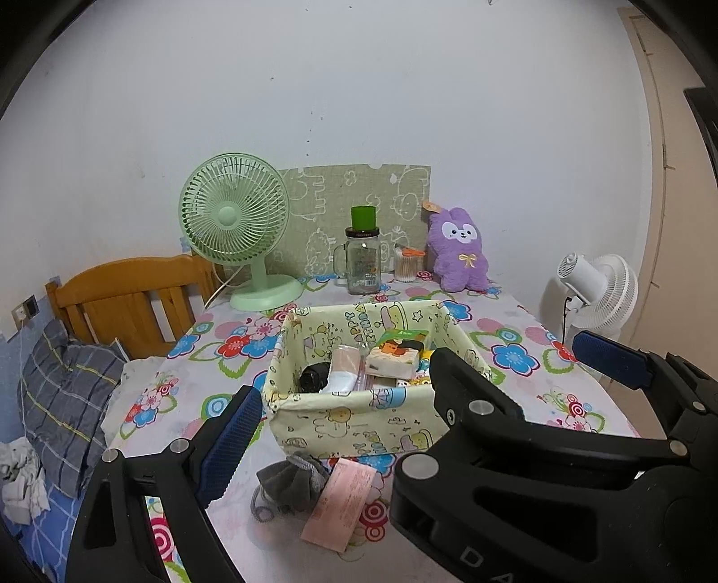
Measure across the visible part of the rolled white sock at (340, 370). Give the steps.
True size ≈ 3.0 cm
Opposite edges: (330, 367), (358, 375)
Apparent size = √((358 - 330)² + (375 - 367)²) = 29 px
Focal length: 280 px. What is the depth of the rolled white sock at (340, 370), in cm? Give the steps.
Depth = focal length · true size / apparent size = 280 · 3.0 / 29 = 29.0 cm
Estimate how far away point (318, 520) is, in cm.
18.5
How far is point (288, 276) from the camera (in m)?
0.664
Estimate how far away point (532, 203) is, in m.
0.658
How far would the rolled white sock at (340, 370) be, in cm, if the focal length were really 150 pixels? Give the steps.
Depth = focal length · true size / apparent size = 150 · 3.0 / 29 = 15.5 cm
